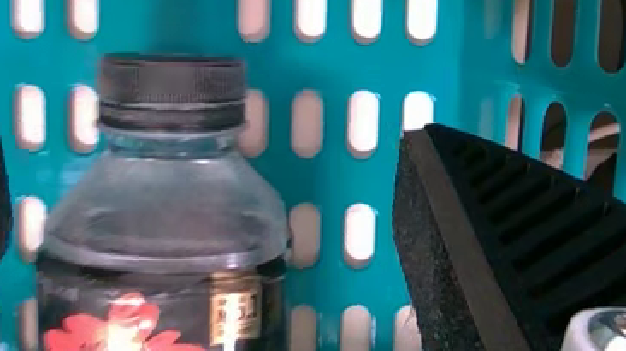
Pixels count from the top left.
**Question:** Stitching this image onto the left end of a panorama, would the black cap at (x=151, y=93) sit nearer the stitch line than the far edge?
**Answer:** No

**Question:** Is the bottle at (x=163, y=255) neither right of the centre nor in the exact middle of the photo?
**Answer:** Yes

